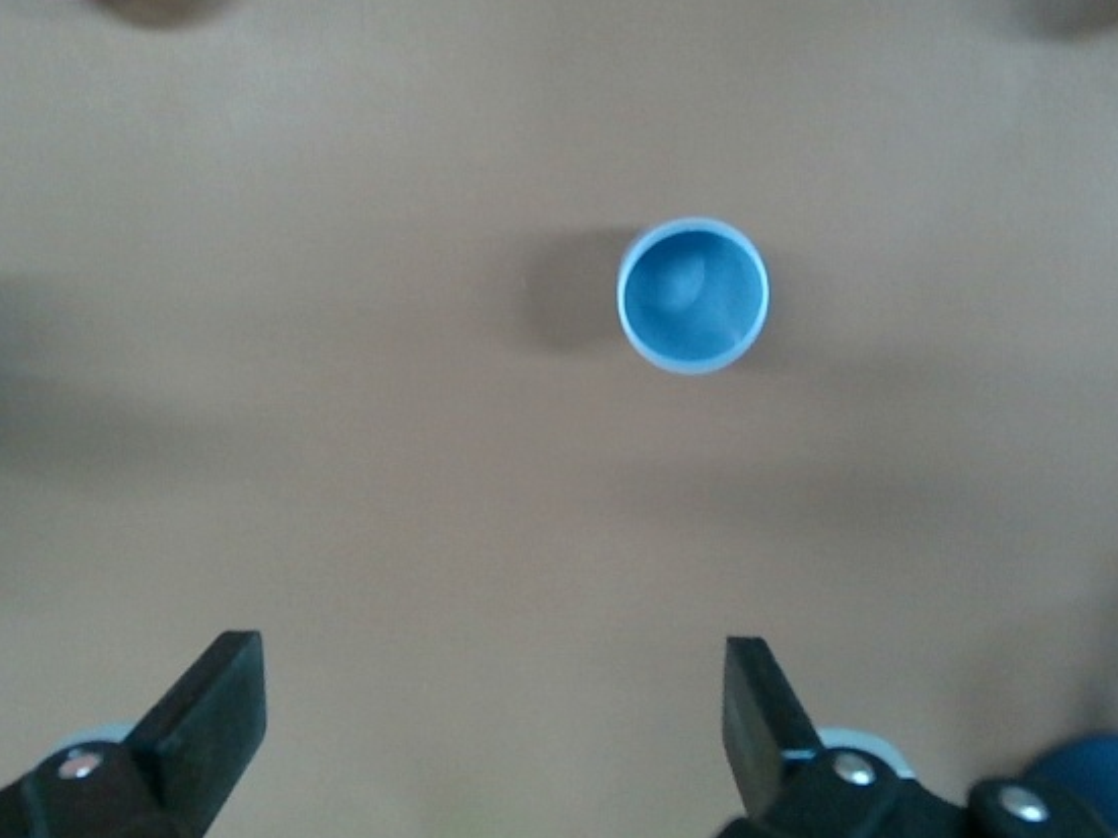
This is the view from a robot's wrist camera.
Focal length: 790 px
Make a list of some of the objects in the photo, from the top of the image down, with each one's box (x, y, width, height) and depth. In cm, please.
blue object: [617, 217, 152, 158]; 50.8 cm
blue object: [49, 722, 85, 33]; 60.1 cm

